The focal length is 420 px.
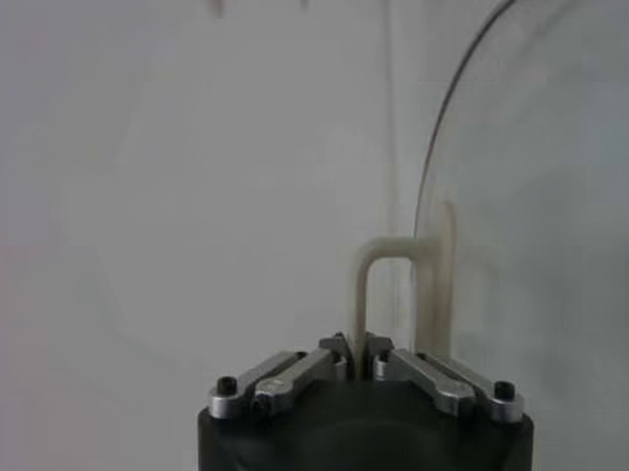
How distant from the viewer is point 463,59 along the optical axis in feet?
1.099

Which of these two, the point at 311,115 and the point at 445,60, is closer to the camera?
the point at 445,60

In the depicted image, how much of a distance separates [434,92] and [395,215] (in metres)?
0.192

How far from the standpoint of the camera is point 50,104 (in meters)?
0.550

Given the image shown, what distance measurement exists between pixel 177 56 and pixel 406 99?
299 mm

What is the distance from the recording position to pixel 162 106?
1.815ft

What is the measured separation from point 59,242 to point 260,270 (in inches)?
10.17

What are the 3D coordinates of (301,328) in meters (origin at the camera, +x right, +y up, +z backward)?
(-0.016, -0.124, -0.564)

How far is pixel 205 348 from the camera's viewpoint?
1.842 ft

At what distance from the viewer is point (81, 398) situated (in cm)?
55.9

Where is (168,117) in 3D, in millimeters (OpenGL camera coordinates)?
(-188, 153, -554)

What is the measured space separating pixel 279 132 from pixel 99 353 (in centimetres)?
37.1

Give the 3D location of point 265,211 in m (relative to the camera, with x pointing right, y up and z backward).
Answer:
(-0.063, 0.031, -0.559)

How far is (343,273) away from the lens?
1.846 feet

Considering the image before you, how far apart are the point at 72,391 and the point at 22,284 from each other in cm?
15.1

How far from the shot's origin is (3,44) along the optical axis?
543 millimetres

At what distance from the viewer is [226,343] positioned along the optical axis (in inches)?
22.12

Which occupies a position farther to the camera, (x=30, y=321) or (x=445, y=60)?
(x=30, y=321)

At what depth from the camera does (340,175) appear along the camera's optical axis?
22.03 inches

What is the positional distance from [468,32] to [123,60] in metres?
0.433

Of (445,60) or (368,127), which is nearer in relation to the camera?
(445,60)
